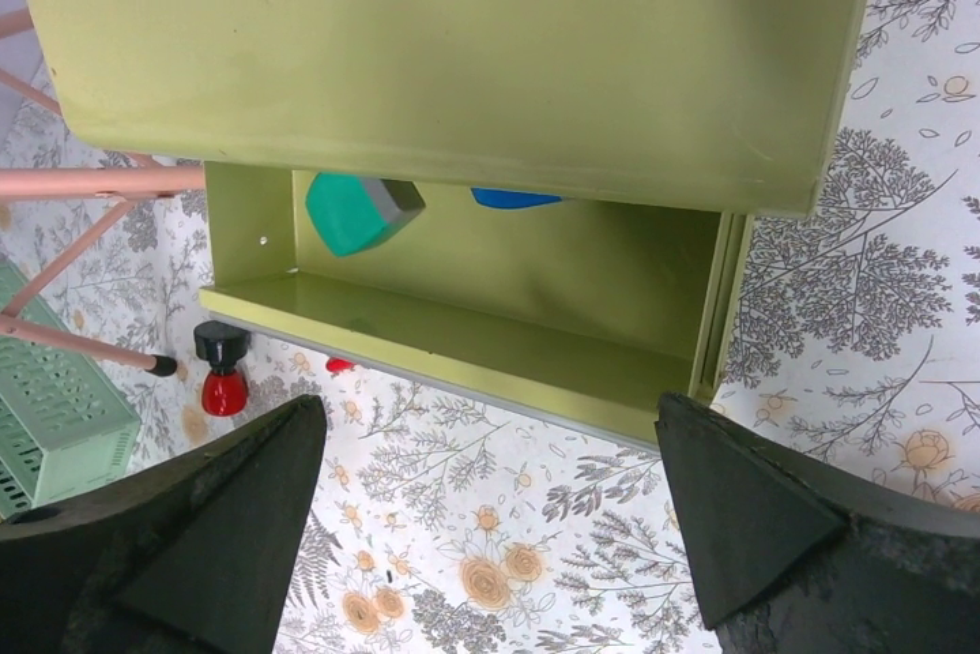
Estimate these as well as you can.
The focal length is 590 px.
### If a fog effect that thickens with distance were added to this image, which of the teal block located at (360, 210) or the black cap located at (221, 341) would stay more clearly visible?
the teal block

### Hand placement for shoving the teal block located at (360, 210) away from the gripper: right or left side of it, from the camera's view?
right

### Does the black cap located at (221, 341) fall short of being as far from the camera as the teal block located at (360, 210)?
no

